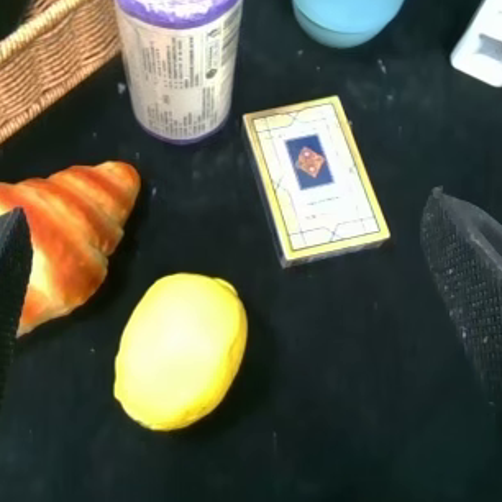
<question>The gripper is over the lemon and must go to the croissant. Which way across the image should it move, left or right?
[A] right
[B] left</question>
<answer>B</answer>
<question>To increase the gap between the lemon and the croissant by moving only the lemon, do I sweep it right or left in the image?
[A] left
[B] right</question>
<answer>B</answer>
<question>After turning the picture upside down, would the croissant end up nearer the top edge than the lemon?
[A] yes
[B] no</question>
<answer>B</answer>
